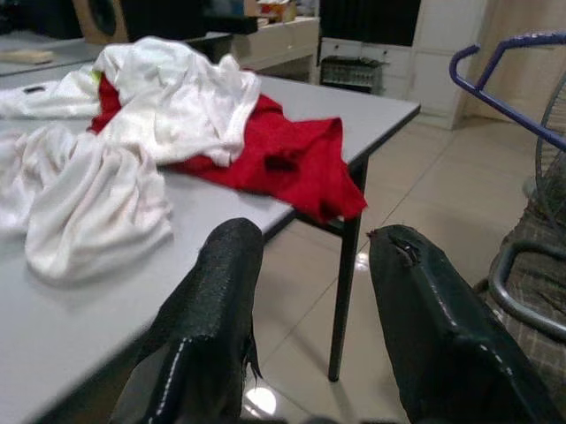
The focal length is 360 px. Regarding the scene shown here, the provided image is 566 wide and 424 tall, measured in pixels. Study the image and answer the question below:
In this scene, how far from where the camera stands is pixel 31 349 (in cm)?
19.8

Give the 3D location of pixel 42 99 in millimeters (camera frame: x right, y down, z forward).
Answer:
(-331, -155, 491)

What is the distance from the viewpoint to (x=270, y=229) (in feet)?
0.981

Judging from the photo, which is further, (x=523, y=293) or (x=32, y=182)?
(x=523, y=293)

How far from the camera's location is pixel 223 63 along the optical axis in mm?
453

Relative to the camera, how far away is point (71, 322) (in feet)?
0.693

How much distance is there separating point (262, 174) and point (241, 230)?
234mm

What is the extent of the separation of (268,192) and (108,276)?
14.6 centimetres

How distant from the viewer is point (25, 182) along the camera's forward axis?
10.81 inches

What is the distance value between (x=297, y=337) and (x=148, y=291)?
0.876 meters

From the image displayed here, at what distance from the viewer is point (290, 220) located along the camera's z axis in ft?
1.048

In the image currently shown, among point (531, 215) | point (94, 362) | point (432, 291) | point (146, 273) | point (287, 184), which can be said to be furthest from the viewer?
point (531, 215)

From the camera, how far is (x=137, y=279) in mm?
237

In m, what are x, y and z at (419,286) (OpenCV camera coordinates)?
(0.025, 0.014, 0.069)

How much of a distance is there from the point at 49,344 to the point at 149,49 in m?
0.346

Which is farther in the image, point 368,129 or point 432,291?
point 368,129

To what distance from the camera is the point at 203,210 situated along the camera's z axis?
1.009 feet

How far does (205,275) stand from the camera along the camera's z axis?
0.069 meters

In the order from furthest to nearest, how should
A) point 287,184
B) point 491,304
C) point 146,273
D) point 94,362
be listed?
point 491,304 > point 287,184 > point 146,273 > point 94,362

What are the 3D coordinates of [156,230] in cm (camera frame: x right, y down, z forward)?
(-9.5, 1.3, 26.5)

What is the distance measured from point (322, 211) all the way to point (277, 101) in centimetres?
28.8

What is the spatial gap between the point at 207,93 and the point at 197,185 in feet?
0.444
